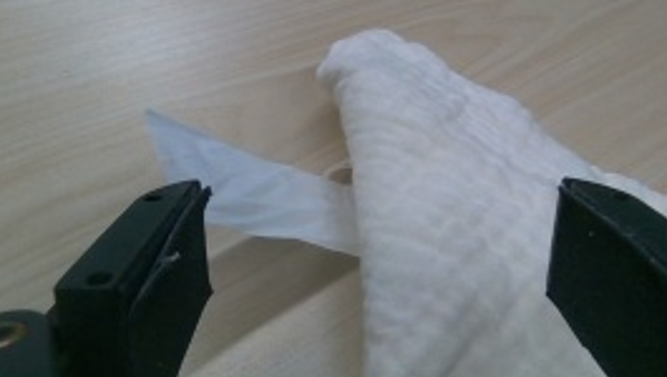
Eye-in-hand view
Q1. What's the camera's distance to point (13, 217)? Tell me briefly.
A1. 16.3 cm from the camera.

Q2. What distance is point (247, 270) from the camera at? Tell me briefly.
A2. Depth: 16.3 cm.

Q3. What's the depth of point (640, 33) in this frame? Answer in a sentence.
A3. It's roughly 28.3 cm from the lens.

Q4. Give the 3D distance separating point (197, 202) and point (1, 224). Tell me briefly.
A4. Straight line: 9.9 cm.

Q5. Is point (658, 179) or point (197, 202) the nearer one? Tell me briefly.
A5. Going with point (197, 202).

